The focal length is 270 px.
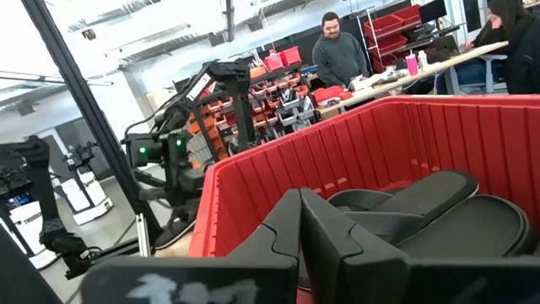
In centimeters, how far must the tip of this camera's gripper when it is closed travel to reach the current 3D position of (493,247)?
24.4

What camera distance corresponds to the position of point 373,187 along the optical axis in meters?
0.62

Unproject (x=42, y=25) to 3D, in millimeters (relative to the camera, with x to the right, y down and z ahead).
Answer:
(-541, -302, 638)

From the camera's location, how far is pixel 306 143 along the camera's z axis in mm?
584

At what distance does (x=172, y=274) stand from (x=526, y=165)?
458 millimetres

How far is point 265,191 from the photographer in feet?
1.94

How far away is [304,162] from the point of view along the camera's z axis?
1.941 ft

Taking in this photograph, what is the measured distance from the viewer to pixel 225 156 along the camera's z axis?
2.68 meters

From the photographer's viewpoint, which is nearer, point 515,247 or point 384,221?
point 515,247

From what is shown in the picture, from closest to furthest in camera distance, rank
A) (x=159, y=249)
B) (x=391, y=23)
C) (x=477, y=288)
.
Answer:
(x=477, y=288)
(x=159, y=249)
(x=391, y=23)

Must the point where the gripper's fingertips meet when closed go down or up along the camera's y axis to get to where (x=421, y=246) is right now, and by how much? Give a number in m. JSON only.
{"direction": "down", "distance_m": 0.082}

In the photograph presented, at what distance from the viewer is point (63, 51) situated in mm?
666

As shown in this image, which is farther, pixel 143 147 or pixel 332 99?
pixel 332 99

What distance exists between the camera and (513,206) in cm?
25.8

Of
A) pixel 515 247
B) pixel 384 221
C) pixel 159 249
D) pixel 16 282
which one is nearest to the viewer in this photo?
pixel 515 247

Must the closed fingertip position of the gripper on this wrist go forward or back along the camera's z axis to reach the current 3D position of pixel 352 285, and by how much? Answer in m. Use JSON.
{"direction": "back", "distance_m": 0.056}

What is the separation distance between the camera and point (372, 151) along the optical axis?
0.61 metres

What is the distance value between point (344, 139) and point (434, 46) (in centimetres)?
254.0

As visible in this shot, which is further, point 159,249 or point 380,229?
point 159,249

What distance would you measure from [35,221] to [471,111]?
422.6cm

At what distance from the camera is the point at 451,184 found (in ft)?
1.20

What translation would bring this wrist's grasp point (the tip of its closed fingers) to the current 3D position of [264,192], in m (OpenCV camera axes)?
(-0.025, 0.067, 0.483)

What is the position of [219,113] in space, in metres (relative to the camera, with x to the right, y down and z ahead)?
(-0.459, -0.358, 2.442)

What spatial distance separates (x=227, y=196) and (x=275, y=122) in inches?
74.60

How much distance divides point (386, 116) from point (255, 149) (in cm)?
29.1

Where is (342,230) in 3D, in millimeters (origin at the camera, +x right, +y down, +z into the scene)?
(18, 19, 69)

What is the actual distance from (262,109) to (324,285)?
230.1 cm
